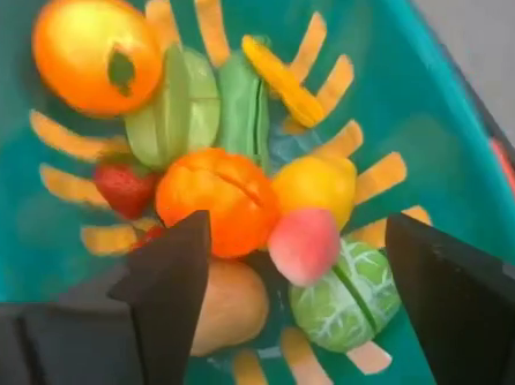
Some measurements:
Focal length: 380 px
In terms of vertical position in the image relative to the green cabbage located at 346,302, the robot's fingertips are further up.
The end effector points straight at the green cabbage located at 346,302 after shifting 1.1 inches right and 2.3 inches down.
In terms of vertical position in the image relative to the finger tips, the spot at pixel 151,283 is further down.
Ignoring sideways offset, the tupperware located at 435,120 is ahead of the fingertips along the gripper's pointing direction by 2.1 inches.
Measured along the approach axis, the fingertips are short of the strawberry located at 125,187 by 3.1 inches.
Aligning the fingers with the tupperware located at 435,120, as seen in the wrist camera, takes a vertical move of 0.9 inches up.
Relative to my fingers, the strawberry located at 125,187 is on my left.
